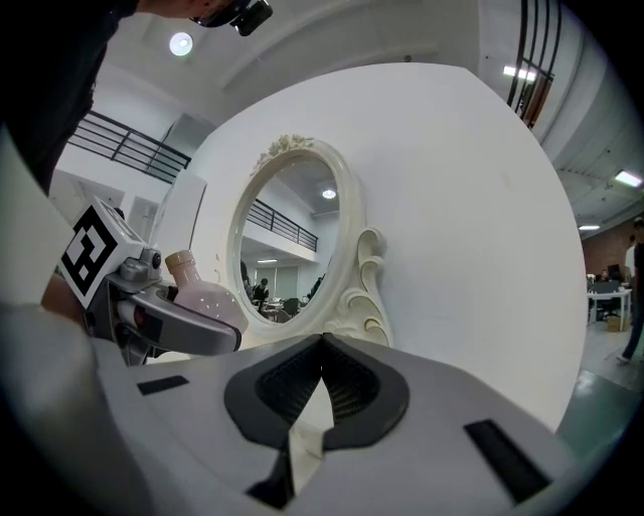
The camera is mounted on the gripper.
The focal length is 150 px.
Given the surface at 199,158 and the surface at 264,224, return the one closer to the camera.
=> the surface at 264,224
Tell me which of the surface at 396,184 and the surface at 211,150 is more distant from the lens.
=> the surface at 211,150
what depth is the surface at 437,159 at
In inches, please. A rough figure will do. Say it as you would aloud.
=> eleven inches
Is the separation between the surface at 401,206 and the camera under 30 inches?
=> yes
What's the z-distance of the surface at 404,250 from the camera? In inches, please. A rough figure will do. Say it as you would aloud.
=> twelve inches
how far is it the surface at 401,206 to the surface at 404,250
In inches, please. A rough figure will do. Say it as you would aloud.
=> four inches
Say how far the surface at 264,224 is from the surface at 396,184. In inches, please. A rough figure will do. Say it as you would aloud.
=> eighteen inches
